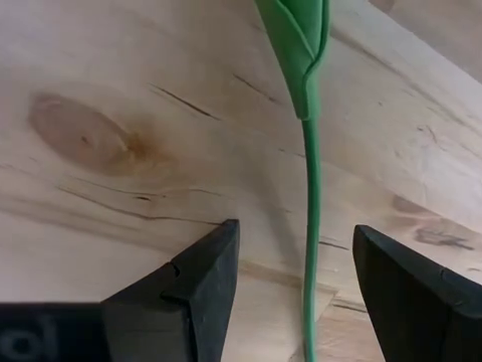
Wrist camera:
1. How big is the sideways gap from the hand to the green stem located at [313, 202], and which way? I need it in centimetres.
right: 0.3 centimeters
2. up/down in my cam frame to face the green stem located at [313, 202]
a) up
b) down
a) up
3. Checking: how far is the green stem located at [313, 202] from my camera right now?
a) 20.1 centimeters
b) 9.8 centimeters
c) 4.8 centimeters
b) 9.8 centimeters
